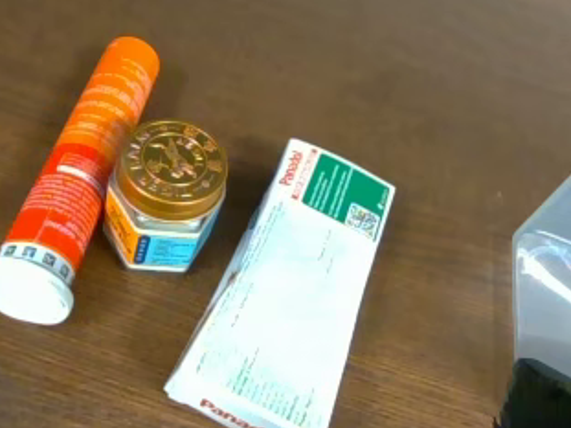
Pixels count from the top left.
On screen, must the carton at (261, 366) move down or up to reach the orange bottle?
Answer:
up
To bring the carton at (261, 366) to the gold-capped jar, is the motion to the right or to the left in the image?
Answer:
left
Which way, left or right, should the orange bottle be dragged across the image to reach the gold-capped jar?
Answer:
right
To place the orange bottle at the gold-capped jar, would a person move it down or up in the picture?
Answer:
up
Is the gold-capped jar less broad than 2 cm?
Answer:
no
